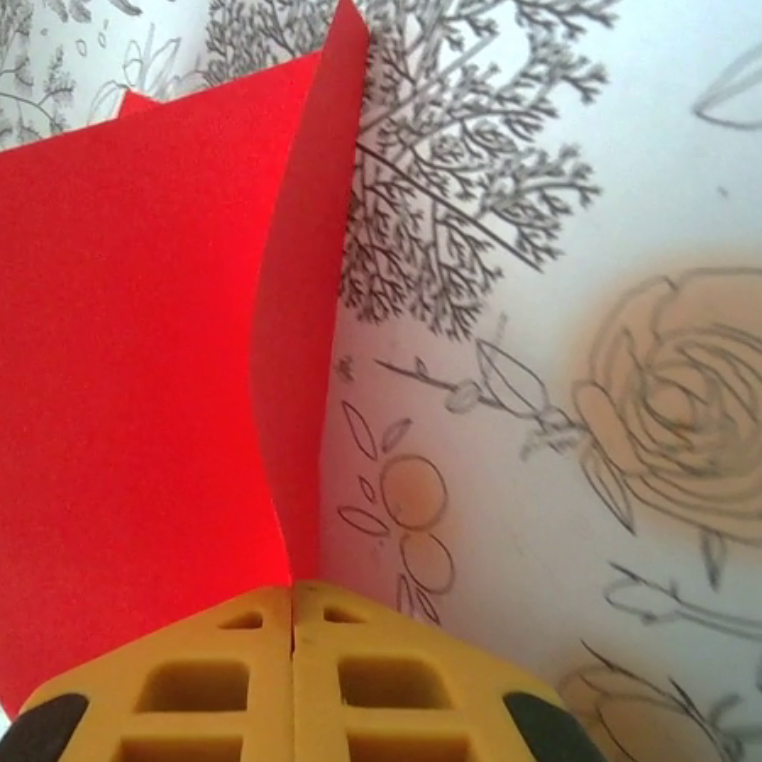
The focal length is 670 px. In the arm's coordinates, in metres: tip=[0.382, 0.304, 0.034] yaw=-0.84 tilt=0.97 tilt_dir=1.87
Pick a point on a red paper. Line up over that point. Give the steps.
Red paper: at (56, 342)
Where the gripper would land: (384, 585)
Offset right in the picture ≈ -0.028 m
Offset up in the picture ≈ 0.038 m
Picture right, in the arm's axes = (cos(yaw), sin(yaw)) = (cos(-0.84), sin(-0.84)) = (0.667, -0.745)
Picture up, in the arm's axes = (-sin(yaw), cos(yaw)) = (0.745, 0.667)
Move = offset right * picture right + offset up * picture up = -0.028 * (0.667, -0.745) + 0.038 * (0.745, 0.667) = (0.010, 0.046) m
New position = tip + move = (0.382, 0.304) + (0.010, 0.046) = (0.392, 0.350) m
Length of the move = sqrt(0.010^2 + 0.046^2) = 0.047 m
Already lined up (within 0.02 m)? 0.047 >= 0.02, so no
